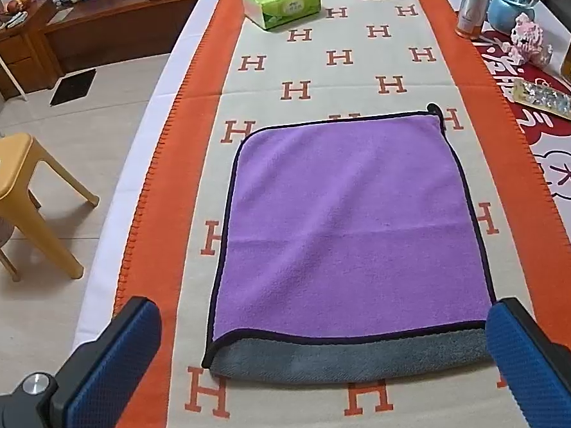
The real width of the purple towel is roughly 29.6 cm.
